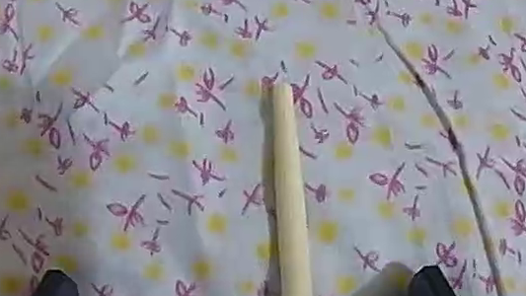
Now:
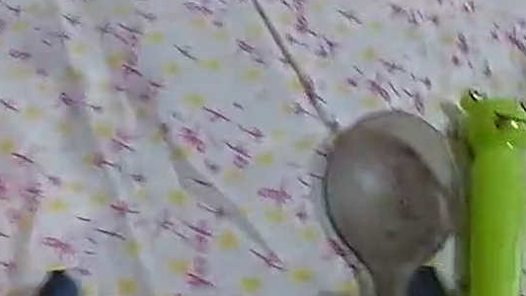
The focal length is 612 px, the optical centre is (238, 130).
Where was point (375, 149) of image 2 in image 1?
out of view
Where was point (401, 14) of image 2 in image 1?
out of view
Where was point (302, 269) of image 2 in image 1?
out of view
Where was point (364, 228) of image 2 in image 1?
out of view
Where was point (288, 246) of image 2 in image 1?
out of view
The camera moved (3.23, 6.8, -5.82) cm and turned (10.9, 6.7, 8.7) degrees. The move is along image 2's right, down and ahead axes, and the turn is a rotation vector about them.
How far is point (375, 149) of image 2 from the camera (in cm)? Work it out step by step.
Same point in image 1: out of view, so can't triangulate
Depth: about 16.3 cm
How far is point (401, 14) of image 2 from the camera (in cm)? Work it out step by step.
Same point in image 1: out of view, so can't triangulate
Depth: about 19.3 cm
